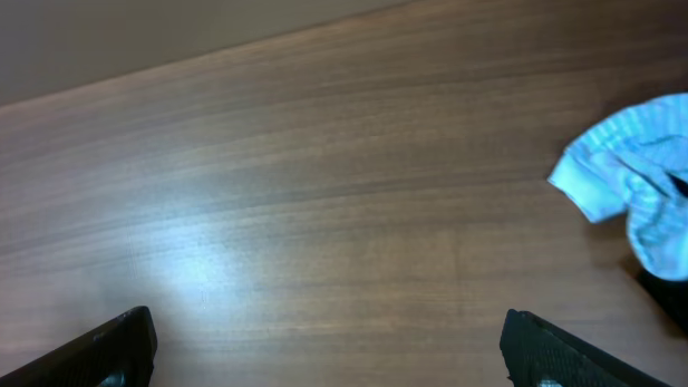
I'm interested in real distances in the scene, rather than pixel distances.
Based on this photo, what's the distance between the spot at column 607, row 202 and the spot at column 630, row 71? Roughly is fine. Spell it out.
six inches
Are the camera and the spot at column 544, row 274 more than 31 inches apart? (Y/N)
N
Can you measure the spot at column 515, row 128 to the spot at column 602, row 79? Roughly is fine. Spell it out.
four inches
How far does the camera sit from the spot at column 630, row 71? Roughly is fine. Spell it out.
fifteen inches
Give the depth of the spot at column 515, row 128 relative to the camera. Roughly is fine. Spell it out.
sixteen inches
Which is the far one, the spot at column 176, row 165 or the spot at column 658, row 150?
the spot at column 176, row 165
